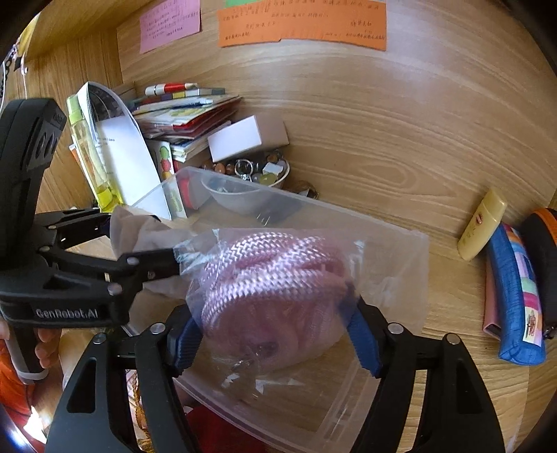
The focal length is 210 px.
Query: I'd like the distance from the camera to the bag at (272, 278). Use a full sentence.
Result: From the viewpoint of this photo, the bag at (272, 278) is 7.8 centimetres away.
Query: Could you estimate how far the white cloth pouch at (139, 229) is from the camera? Use a full sentence.
Result: Looking through the camera, the white cloth pouch at (139, 229) is about 12.7 centimetres away.
Query: Which one is farther, camera-wise: the spot at pixel (291, 258) or the spot at pixel (183, 60)? Use a full sentence.
Result: Of the spot at pixel (291, 258) and the spot at pixel (183, 60), the more remote from the camera is the spot at pixel (183, 60).
Query: i need the depth for the spot at pixel (109, 181)
Use a full sentence.
Result: The z-distance from the camera to the spot at pixel (109, 181) is 27.3 centimetres.
Query: How far away from the viewer does the spot at pixel (147, 128) sit? Use a full sentence.
Result: From the lens, the spot at pixel (147, 128) is about 20.0 centimetres away.
Query: Taking depth into account, what's the distance between the white cloth pouch at (139, 229) and the bag at (272, 278)? Use a full sentence.
Result: As the crow flies, the white cloth pouch at (139, 229) to the bag at (272, 278) is 10.7 centimetres.
Query: Say the depth of the spot at pixel (315, 124). Use a full sentence.
Result: The z-distance from the camera to the spot at pixel (315, 124) is 24.1 centimetres.
Query: Please compare the spot at pixel (416, 285) and the spot at pixel (120, 266) and say which is nearer to the camera. Use a full sentence.
Result: Between the spot at pixel (416, 285) and the spot at pixel (120, 266), the one closer to the camera is the spot at pixel (120, 266).
